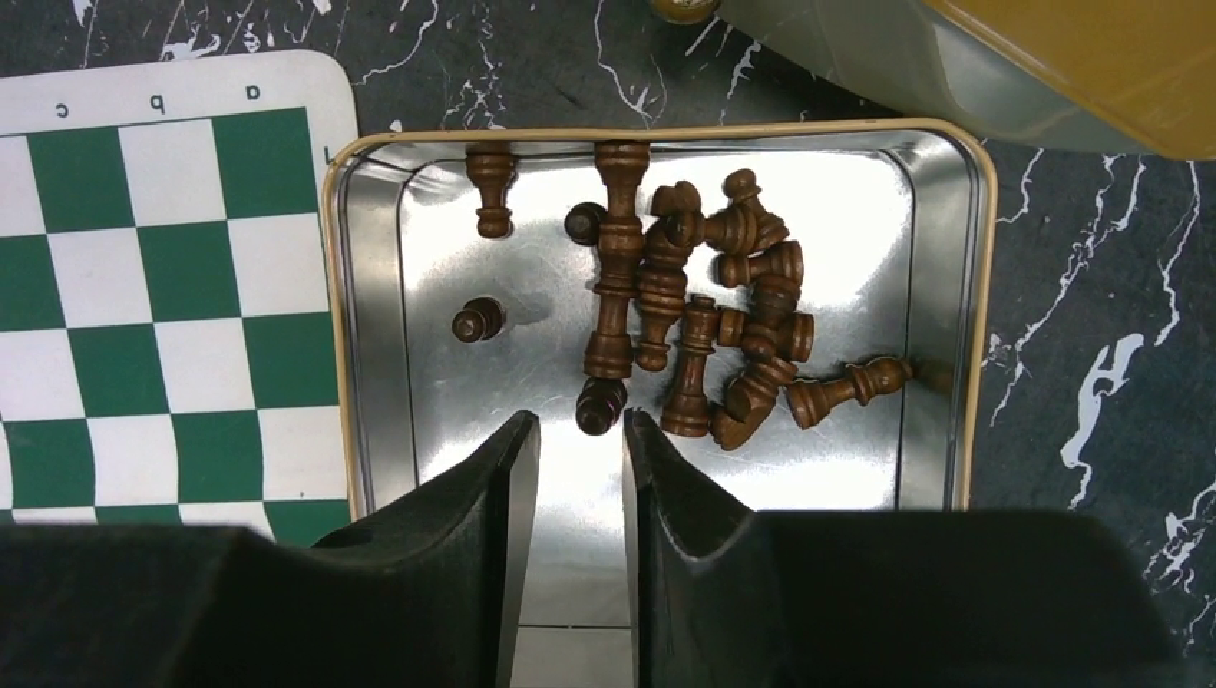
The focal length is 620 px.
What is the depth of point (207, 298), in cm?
23.8
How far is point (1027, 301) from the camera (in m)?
0.217
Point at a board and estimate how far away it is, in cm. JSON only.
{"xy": [171, 414], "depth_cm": 24.7}
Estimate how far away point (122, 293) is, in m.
0.240
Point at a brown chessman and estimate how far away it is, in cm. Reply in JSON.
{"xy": [875, 379], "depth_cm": 21.0}
